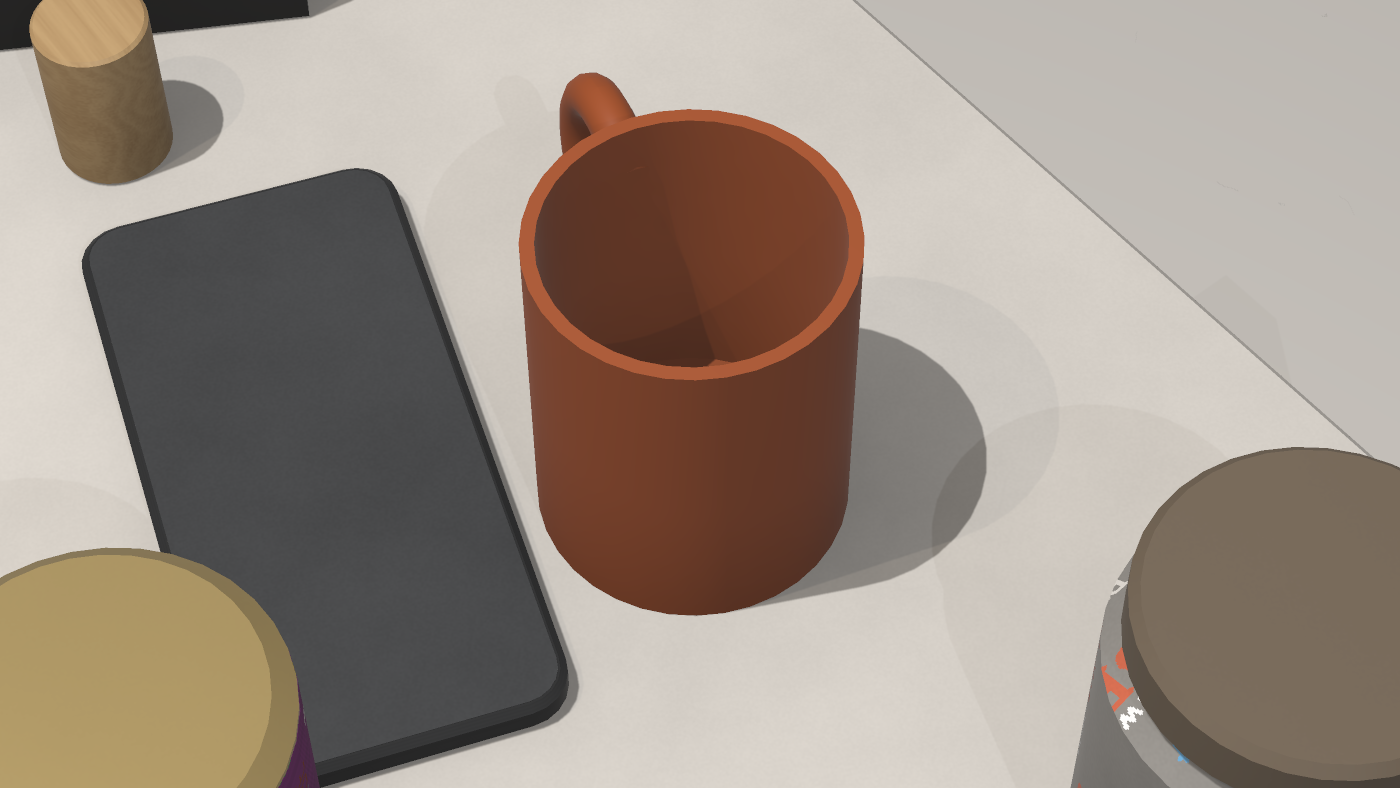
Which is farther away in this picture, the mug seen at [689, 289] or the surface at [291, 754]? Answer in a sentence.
Looking at the mug seen at [689, 289] and the surface at [291, 754], the one further back is the mug seen at [689, 289].

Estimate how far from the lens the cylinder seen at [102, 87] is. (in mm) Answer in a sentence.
Looking through the camera, the cylinder seen at [102, 87] is about 702mm away.

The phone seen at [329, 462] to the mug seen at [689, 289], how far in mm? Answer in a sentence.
The straight-line distance between the phone seen at [329, 462] and the mug seen at [689, 289] is 85mm.

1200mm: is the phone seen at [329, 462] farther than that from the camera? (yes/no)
no

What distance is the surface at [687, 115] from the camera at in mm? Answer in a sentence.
From the viewpoint of this photo, the surface at [687, 115] is 631mm away.

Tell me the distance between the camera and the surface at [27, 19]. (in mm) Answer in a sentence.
From the viewpoint of this photo, the surface at [27, 19] is 746mm away.

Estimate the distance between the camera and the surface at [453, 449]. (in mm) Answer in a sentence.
The picture puts the surface at [453, 449] at a depth of 676mm.

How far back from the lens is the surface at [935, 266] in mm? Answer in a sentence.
The surface at [935, 266] has a depth from the camera of 715mm.

